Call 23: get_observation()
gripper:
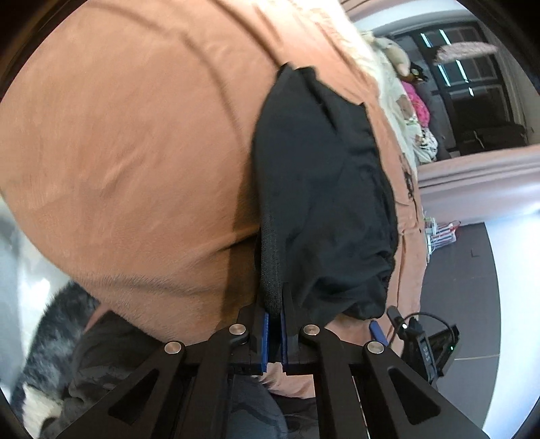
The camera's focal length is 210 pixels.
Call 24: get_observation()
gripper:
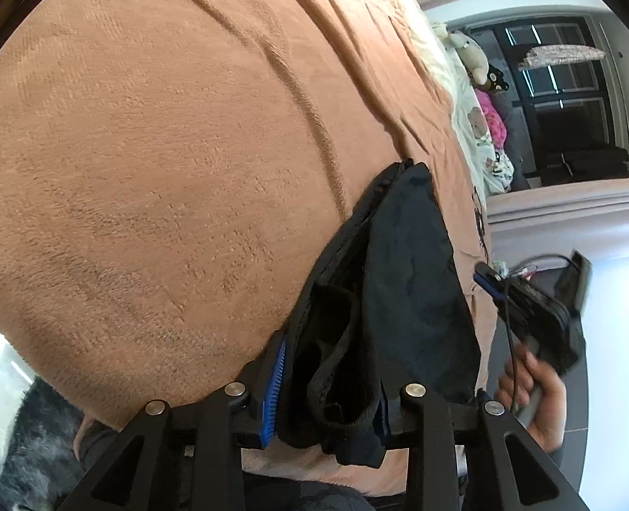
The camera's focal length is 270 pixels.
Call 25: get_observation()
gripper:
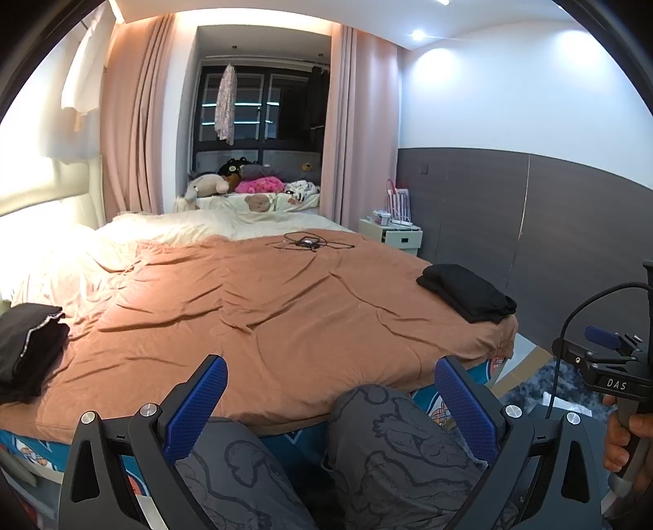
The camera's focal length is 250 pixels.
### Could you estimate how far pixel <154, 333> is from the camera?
roughly 47.7 cm

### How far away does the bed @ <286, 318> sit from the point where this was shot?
roughly 59.0 cm

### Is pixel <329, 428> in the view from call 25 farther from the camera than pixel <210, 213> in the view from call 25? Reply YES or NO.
NO

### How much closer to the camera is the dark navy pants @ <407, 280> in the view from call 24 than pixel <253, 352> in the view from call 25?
25.4 cm

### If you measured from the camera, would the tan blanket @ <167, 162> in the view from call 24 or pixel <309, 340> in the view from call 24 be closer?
the tan blanket @ <167, 162> in the view from call 24

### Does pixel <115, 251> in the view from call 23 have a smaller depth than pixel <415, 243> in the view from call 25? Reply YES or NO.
YES

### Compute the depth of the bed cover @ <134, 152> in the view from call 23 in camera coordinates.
roughly 10.2 cm

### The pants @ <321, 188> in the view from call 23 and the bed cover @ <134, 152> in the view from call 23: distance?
roughly 16.6 cm

